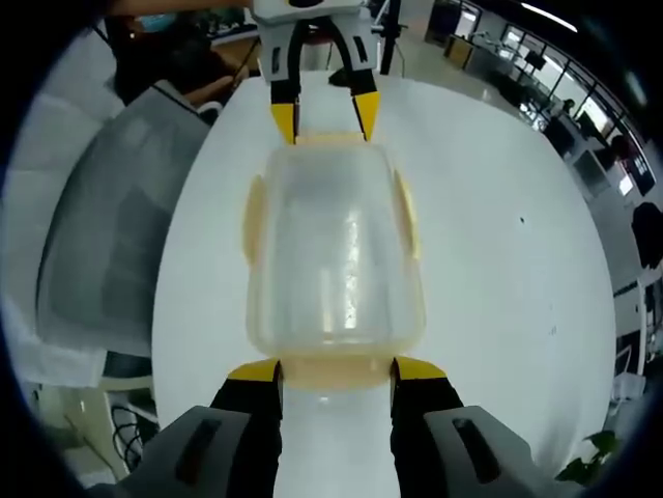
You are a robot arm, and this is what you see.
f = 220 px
[request] Need to know if point (x=403, y=365) is further from the camera than point (x=477, y=249). Answer yes or no.
[reply] no
[request] Find the distance between point (x=412, y=182) and the camera. Tell me briefly.
[reply] Measured from the camera, point (x=412, y=182) is 29.7 centimeters away.
[request] Camera-to-point (x=249, y=367) range? Tell me briefly.
[reply] The camera is separated from point (x=249, y=367) by 8.8 centimeters.
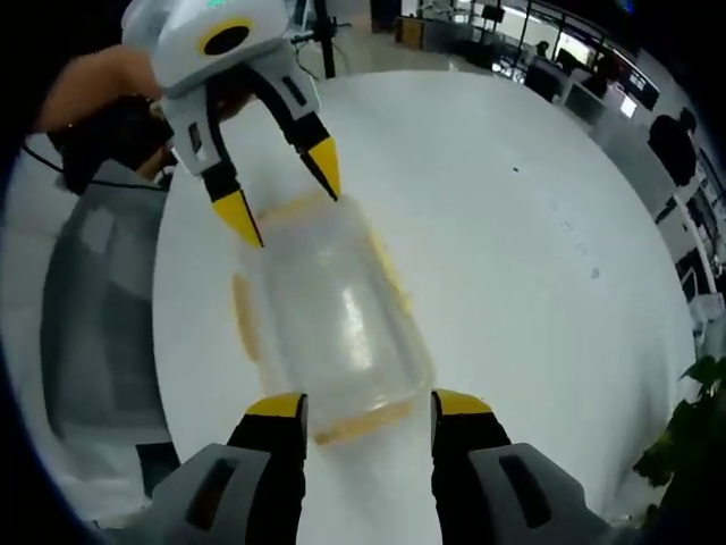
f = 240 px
[request] Need to know if point (x=525, y=412) is further from the camera than point (x=506, y=178). Answer yes or no.
[reply] no
[request] Find the distance between point (x=446, y=321) and the camera. Tell me briefly.
[reply] Measured from the camera, point (x=446, y=321) is 22.0 centimeters away.
[request] Camera-to-point (x=385, y=91) range? Tell me briefly.
[reply] The camera is separated from point (x=385, y=91) by 42.6 centimeters.
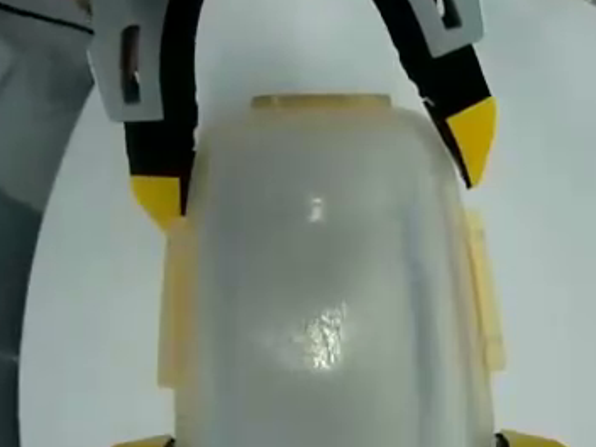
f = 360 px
[request] Need to know if point (x=119, y=249) is further from the camera than point (x=165, y=99). Answer yes or no.
[reply] yes
[request] Find the distance between point (x=456, y=205) and the camera. Tell me briefly.
[reply] Measured from the camera, point (x=456, y=205) is 17.4 centimeters away.
[request] Camera-to-point (x=87, y=364) range? Tell me briefly.
[reply] The camera is separated from point (x=87, y=364) by 17.2 centimeters.
